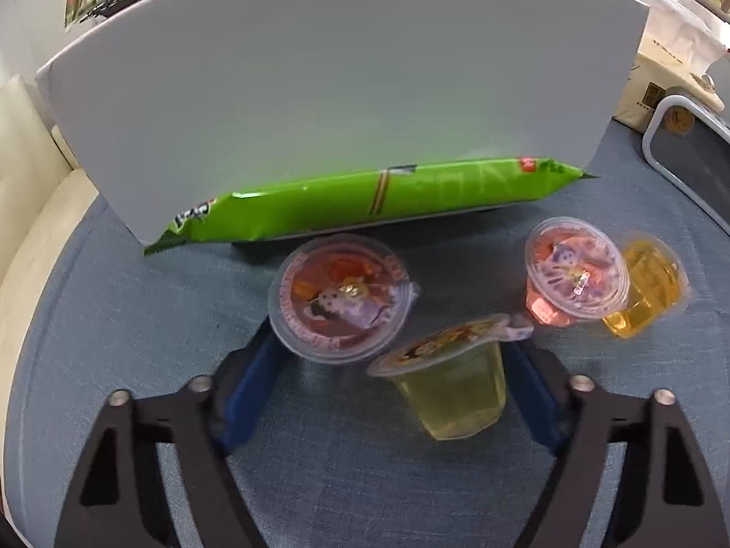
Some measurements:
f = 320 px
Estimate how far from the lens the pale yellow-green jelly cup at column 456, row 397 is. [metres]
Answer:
0.088
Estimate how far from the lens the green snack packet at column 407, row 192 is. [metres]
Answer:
0.088
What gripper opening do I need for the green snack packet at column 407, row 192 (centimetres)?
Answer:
1.5
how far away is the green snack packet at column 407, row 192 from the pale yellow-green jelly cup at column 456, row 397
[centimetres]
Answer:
6.4
